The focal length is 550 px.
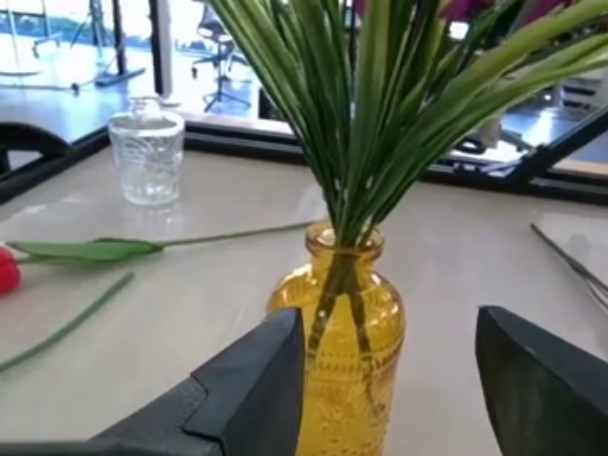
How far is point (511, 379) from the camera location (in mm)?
86

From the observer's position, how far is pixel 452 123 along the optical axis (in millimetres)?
158

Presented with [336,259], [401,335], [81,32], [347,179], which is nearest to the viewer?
[347,179]

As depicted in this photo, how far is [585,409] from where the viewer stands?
0.064m

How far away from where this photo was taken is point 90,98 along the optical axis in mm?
4342

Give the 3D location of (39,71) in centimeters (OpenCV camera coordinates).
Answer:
(-217.3, -128.9, 465.6)

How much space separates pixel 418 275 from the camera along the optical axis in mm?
464

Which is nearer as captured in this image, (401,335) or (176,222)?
(401,335)

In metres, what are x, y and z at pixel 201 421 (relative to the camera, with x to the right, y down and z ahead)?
(-0.012, 0.022, 0.063)

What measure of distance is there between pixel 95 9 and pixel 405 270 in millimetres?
4759

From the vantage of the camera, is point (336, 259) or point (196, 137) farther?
point (196, 137)

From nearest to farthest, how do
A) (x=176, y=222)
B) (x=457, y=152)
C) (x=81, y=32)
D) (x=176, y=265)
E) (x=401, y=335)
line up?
1. (x=401, y=335)
2. (x=176, y=265)
3. (x=176, y=222)
4. (x=457, y=152)
5. (x=81, y=32)

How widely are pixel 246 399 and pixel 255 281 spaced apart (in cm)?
37.3

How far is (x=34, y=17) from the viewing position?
179.91 inches

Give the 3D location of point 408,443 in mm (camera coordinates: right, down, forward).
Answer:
(58, 120, 297)

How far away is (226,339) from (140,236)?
0.558 ft

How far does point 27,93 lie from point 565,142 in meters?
4.487

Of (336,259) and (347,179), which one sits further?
(336,259)

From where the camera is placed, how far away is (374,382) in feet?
0.738

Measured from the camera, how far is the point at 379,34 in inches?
5.72

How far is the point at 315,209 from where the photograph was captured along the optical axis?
570 mm

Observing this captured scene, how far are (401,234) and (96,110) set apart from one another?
3.981 metres

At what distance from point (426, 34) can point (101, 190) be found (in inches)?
19.55
